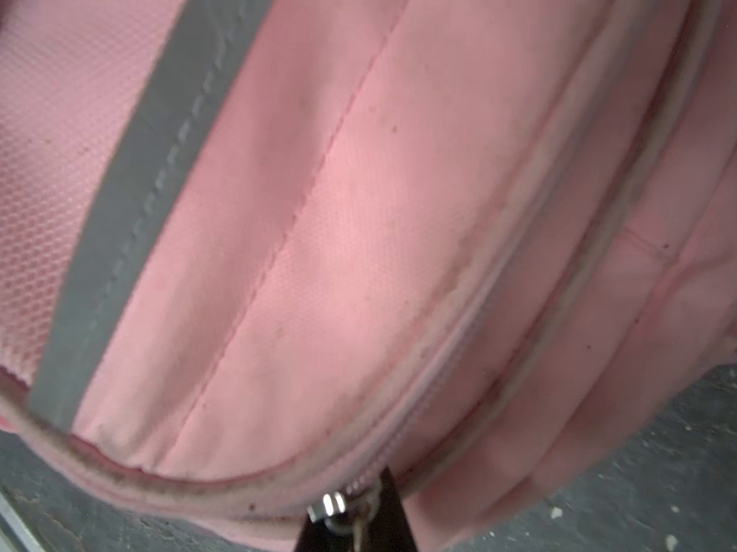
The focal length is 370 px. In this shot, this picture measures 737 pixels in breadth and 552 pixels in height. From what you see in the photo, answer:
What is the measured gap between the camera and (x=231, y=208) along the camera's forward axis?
2.56 inches

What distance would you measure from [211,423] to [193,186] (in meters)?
0.041

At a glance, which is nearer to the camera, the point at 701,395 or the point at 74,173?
the point at 74,173

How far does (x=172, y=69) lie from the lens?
63 millimetres

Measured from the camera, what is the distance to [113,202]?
0.064 meters

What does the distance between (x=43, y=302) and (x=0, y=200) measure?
0.069ft

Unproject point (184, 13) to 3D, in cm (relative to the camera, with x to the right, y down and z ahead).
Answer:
(-3.1, -4.1, 6.1)

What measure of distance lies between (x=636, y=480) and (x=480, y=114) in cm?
20.7

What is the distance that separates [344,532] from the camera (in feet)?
0.228

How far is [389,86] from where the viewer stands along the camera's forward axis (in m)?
0.064

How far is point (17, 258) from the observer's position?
2.72 inches

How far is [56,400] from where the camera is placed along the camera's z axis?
2.59 inches

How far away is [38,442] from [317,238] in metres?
0.060

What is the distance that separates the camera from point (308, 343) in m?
0.070

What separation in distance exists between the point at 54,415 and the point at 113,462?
0.043 ft

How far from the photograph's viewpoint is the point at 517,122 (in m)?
0.064

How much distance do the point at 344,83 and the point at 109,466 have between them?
78 millimetres

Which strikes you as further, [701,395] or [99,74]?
[701,395]

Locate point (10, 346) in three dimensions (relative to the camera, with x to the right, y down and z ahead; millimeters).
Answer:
(-66, 12, 67)

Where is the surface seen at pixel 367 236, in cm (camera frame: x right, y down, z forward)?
(0.0, -0.7, 6.6)
